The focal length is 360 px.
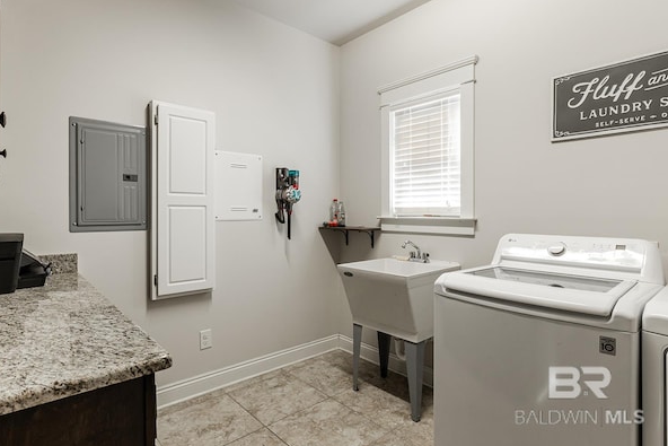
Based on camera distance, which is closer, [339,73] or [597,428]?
[597,428]

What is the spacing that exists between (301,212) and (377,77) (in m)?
1.23

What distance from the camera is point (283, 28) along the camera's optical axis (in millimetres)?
2822

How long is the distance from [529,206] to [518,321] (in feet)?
3.21

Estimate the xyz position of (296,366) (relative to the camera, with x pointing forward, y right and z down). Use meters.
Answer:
(2.85, -0.30, 1.12)

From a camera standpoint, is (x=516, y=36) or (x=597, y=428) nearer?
(x=597, y=428)

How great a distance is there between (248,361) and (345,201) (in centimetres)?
149

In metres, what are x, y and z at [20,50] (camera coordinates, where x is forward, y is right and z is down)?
(1.76, -1.53, -0.84)

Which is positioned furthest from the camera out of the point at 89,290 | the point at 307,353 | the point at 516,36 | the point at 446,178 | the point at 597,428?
the point at 307,353

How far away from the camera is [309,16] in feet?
8.93

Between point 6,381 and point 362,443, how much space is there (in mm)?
1693

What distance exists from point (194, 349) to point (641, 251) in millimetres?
2456

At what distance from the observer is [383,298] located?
87.9 inches

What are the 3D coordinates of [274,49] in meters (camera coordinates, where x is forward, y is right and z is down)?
(2.76, -0.45, -1.32)

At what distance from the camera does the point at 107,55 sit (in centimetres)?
201

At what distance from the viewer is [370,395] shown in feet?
7.88

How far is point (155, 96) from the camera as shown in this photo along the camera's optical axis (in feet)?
7.17

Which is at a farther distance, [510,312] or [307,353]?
[307,353]

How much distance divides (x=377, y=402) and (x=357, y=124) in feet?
6.90

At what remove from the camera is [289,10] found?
2641mm

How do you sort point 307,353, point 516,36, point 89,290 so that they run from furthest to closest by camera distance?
point 307,353
point 516,36
point 89,290

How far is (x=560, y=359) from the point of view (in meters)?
1.21

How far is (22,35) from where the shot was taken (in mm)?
1766
